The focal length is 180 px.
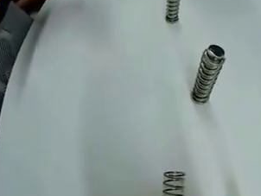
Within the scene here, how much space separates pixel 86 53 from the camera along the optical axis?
0.20 metres

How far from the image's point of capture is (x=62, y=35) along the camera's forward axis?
0.24 meters

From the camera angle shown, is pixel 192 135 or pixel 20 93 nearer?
pixel 192 135

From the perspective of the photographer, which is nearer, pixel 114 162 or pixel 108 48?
pixel 114 162

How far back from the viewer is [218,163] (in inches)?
4.78

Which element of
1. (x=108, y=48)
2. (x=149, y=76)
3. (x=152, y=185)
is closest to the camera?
(x=152, y=185)

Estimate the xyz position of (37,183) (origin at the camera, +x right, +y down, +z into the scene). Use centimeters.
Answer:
(-8.6, 6.9, 13.5)

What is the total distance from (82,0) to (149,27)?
0.530ft

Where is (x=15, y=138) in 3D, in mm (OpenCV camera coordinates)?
(-123, 35, 162)

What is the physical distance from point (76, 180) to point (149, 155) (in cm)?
6.3

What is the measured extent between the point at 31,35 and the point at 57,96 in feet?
0.53

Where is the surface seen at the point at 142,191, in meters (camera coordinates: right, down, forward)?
(0.007, 0.067, 0.120)

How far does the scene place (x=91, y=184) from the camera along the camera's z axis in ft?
0.42

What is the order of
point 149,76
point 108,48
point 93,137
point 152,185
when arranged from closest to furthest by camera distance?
point 152,185 → point 93,137 → point 149,76 → point 108,48

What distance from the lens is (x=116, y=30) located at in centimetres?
22.0

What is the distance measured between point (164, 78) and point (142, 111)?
39 millimetres

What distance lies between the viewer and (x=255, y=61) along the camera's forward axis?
6.71 inches

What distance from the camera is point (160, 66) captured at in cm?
17.8

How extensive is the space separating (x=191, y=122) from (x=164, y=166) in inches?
1.72

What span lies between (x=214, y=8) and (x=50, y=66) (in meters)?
0.24

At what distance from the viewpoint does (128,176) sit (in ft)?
0.42

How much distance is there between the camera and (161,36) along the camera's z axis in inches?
7.99

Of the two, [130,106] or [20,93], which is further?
[20,93]
